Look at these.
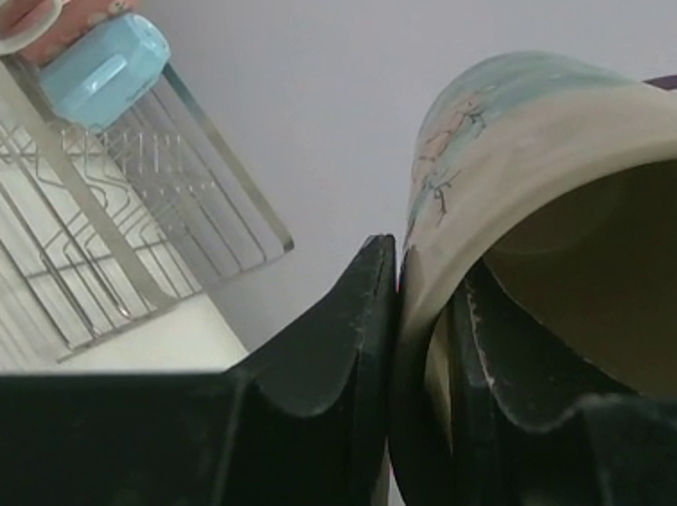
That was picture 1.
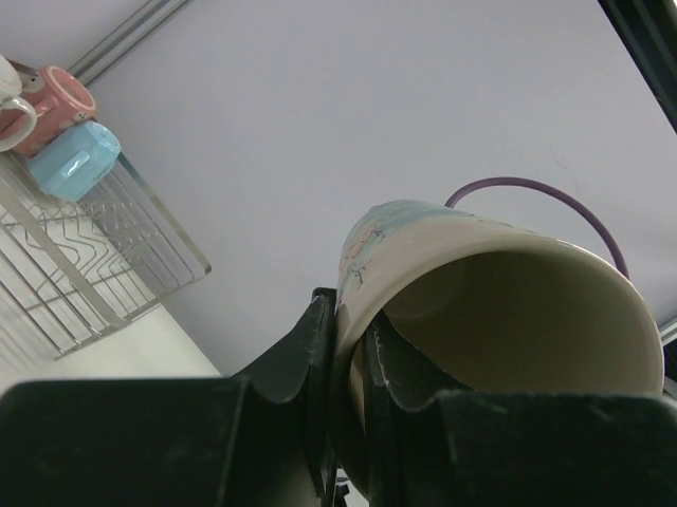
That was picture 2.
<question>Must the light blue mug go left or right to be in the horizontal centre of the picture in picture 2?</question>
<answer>right</answer>
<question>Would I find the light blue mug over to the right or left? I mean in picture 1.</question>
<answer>left</answer>
